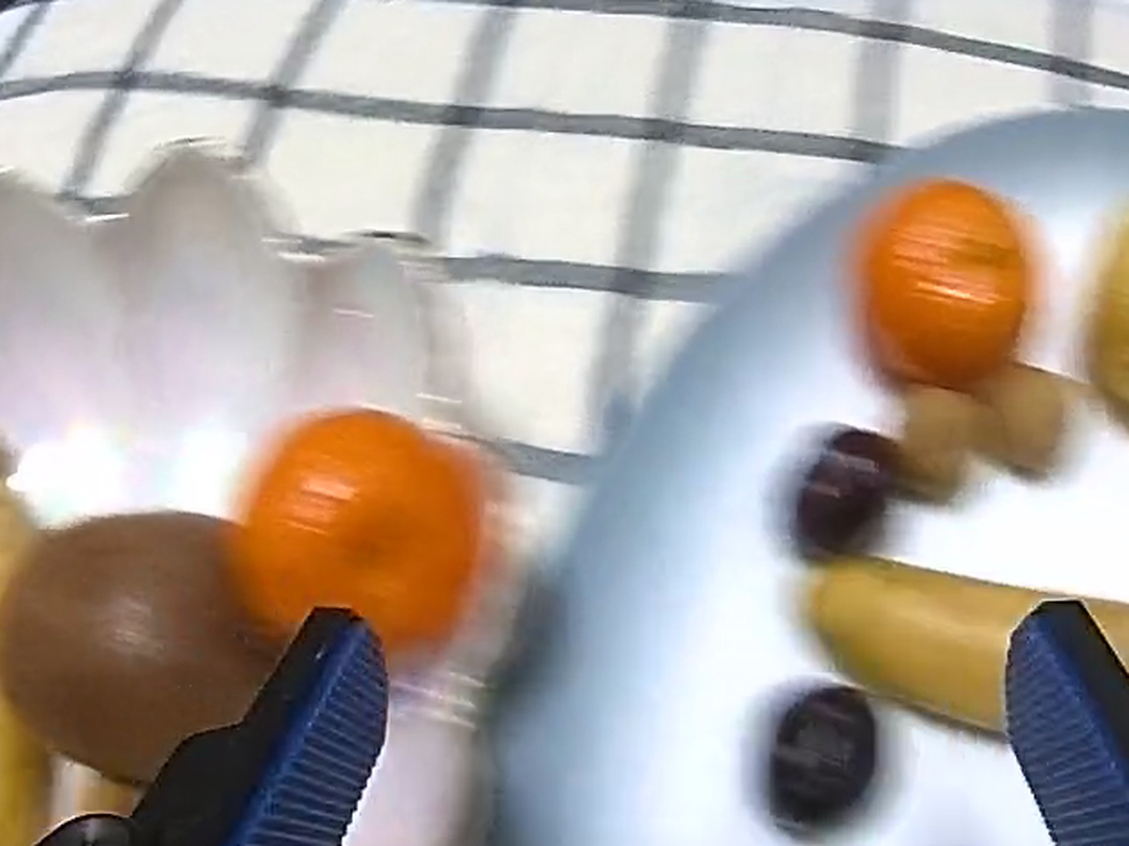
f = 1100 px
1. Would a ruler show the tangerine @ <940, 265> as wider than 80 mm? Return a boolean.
false
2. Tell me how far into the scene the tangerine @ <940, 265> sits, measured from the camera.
In this image, the depth of the tangerine @ <940, 265> is roughly 9.4 in.
